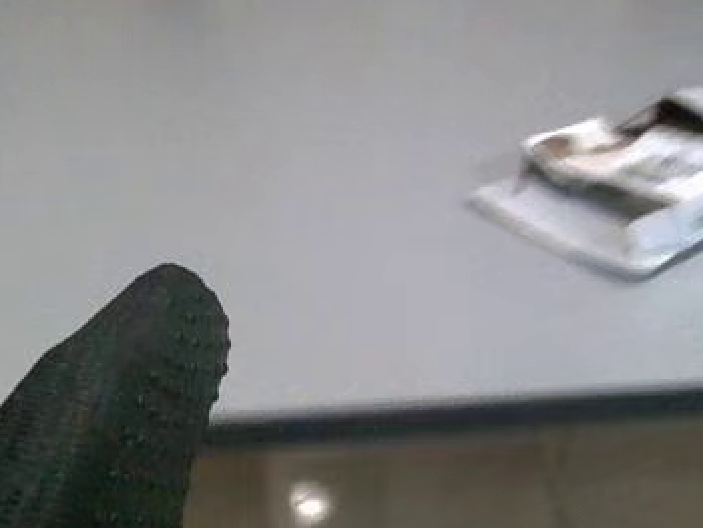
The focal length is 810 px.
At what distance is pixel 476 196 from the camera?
38.9cm

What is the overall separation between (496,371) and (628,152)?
0.528ft

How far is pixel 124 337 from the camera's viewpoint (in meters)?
0.082

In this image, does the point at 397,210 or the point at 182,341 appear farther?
the point at 397,210

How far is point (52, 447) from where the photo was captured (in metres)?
0.067

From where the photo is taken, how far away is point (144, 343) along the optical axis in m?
0.083

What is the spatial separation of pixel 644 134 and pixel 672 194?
2.79 inches

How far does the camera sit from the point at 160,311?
89 mm

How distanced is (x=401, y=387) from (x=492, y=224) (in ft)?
0.394

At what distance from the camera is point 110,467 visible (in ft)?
0.233

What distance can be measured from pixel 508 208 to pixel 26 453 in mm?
328

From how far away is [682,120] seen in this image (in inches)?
16.05

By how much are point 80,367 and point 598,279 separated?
0.912ft

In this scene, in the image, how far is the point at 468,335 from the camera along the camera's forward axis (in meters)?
0.297

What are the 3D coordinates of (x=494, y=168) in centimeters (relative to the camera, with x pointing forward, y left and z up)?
(41.7, -7.4, 4.9)

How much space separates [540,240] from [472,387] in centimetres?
10.5

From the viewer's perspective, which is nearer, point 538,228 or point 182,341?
point 182,341

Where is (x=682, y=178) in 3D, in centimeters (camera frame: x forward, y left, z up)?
(35.4, -14.8, 3.8)

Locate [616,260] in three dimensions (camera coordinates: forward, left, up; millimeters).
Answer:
(334, -111, 2)

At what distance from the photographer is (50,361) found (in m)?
0.079

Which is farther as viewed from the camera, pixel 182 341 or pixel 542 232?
pixel 542 232
